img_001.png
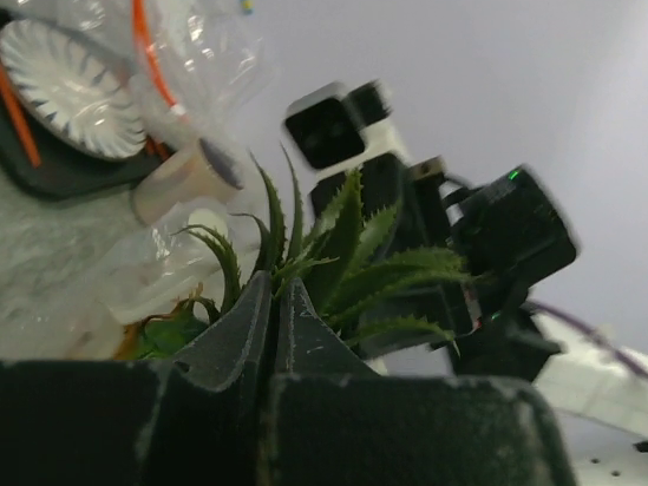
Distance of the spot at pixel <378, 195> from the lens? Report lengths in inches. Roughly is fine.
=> 9
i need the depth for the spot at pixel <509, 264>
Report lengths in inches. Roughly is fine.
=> 12
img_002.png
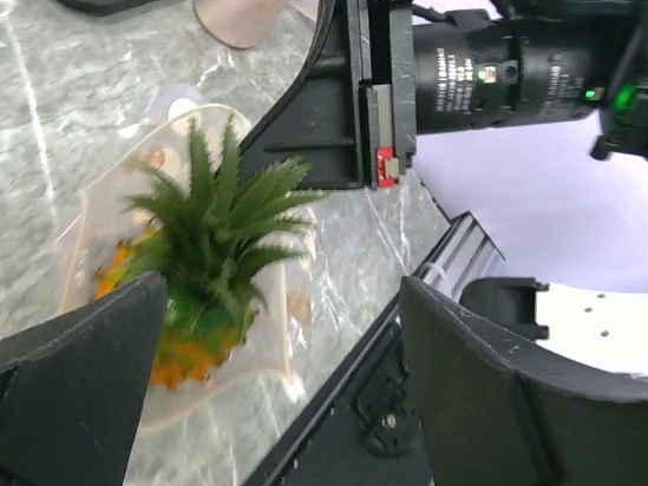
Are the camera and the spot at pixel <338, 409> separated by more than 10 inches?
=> Yep.
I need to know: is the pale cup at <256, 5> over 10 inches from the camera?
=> Yep.
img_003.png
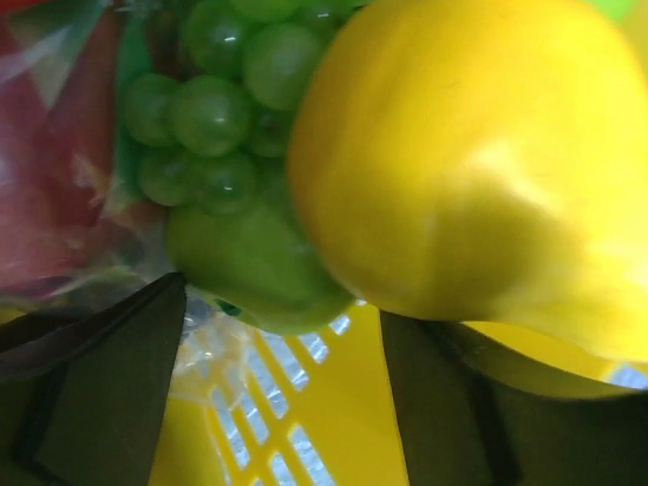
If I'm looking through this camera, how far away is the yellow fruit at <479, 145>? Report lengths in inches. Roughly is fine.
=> 3
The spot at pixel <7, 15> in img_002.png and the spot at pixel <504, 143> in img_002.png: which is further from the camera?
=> spot at pixel <504, 143> in img_002.png
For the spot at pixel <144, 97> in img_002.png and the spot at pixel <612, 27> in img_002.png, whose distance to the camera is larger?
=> spot at pixel <144, 97> in img_002.png
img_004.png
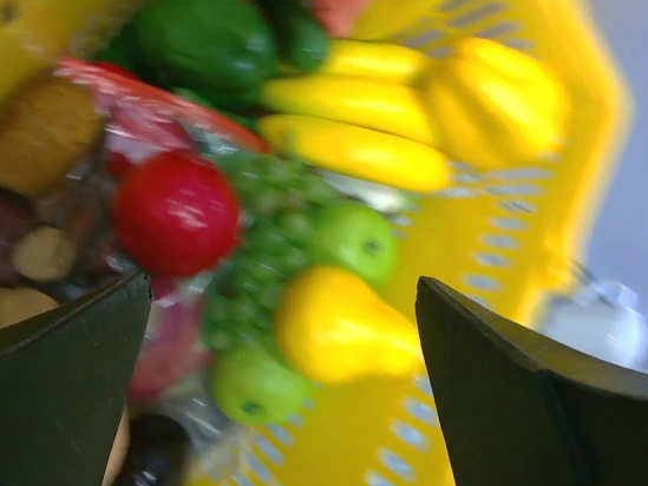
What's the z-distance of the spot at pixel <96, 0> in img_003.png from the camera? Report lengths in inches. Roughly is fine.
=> 4
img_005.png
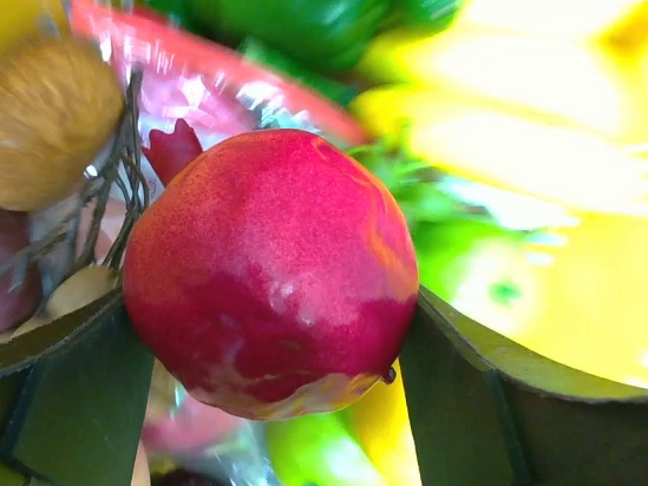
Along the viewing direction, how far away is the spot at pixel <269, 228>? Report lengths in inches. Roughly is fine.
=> 4
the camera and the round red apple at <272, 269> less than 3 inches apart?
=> Nope.
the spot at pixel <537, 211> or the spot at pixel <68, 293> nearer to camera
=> spot at pixel <68, 293>
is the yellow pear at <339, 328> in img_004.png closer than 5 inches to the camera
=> Nope.
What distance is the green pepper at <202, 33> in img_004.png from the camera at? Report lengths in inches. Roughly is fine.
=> 11
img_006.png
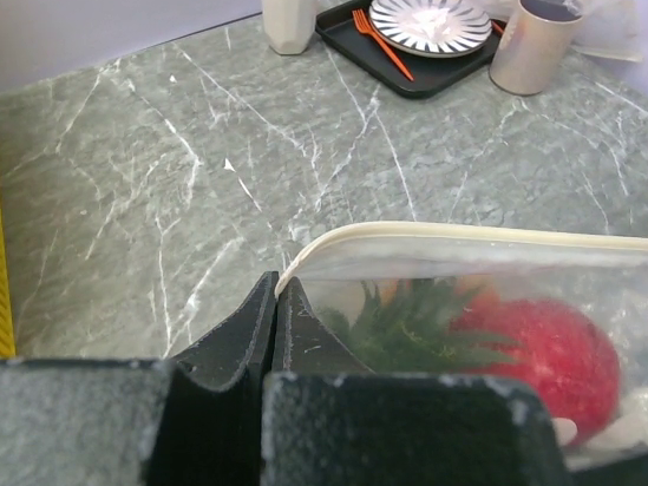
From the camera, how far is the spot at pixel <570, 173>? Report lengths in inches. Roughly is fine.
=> 23
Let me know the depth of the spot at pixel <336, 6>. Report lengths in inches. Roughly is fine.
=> 29
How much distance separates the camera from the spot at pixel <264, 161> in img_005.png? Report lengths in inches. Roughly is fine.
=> 4
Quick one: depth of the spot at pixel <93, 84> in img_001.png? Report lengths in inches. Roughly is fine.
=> 23
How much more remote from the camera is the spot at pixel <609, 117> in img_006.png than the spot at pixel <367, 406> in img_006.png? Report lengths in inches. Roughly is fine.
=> 25
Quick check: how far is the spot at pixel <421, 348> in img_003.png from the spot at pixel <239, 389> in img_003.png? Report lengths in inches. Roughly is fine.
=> 5
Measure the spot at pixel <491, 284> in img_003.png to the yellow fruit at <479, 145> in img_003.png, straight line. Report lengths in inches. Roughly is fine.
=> 1
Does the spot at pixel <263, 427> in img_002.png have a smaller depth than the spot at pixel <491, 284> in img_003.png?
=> Nope.
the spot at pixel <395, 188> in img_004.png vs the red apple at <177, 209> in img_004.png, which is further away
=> spot at pixel <395, 188> in img_004.png
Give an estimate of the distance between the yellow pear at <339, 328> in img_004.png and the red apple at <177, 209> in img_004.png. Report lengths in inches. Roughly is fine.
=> 4
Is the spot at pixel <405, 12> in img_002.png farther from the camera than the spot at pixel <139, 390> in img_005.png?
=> Yep.
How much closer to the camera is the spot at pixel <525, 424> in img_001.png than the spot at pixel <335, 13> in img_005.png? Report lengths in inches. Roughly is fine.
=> 6
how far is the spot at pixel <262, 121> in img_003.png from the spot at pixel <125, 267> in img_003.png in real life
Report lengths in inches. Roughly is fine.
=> 3
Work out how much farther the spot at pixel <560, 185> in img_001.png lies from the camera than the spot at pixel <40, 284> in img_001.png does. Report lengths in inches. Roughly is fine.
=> 11
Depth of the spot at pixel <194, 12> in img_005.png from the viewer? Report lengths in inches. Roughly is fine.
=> 9
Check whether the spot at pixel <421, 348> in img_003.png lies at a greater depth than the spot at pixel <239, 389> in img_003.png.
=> Nope.
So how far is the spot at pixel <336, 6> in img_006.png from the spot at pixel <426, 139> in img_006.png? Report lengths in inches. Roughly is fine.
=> 12
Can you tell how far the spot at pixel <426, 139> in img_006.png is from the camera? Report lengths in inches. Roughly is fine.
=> 24
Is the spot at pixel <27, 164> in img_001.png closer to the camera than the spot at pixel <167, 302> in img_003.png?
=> Nope.
